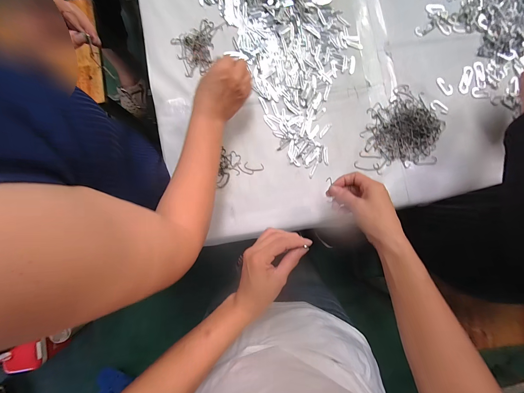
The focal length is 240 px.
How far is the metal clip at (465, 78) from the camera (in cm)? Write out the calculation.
Opposite edges: (470, 66), (462, 94)
Actual size ≈ 5.7 cm
Size in the image = √((470 - 462)² + (94 - 66)²) = 29 px
Distance from the camera = focal length · actual size / size in the image = 240 · 5.7 / 29 = 47.2 cm
